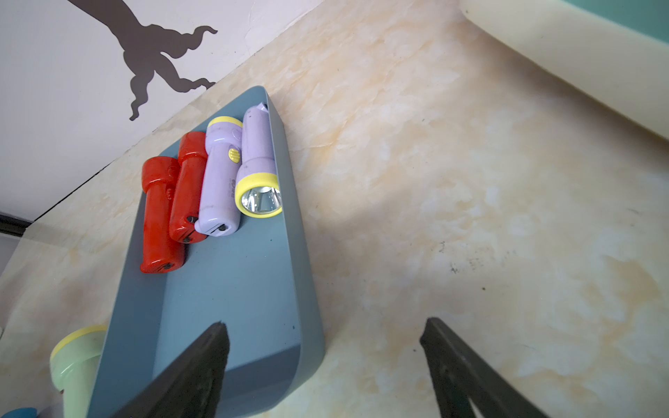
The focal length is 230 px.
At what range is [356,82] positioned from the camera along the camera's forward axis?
0.834ft

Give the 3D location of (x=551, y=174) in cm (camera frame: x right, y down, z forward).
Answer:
(13.5, -1.6, 14.0)

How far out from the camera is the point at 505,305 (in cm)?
12.5

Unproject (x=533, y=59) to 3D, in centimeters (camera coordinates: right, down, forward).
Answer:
(12.5, -8.1, 14.1)

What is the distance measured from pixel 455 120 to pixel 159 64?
50.8cm

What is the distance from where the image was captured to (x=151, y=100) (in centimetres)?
46.7

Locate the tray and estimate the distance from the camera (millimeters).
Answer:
(235,289), 211 millimeters

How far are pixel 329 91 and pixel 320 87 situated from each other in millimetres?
17

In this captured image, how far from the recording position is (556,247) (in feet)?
0.412

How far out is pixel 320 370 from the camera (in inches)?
6.03

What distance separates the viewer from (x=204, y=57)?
1.429 ft

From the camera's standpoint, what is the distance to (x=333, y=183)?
211mm

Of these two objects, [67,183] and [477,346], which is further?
[67,183]

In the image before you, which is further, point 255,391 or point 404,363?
point 255,391

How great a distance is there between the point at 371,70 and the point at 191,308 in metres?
0.289

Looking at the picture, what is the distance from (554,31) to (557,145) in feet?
0.195

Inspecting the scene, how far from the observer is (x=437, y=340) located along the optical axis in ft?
0.280

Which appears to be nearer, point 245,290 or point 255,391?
point 255,391
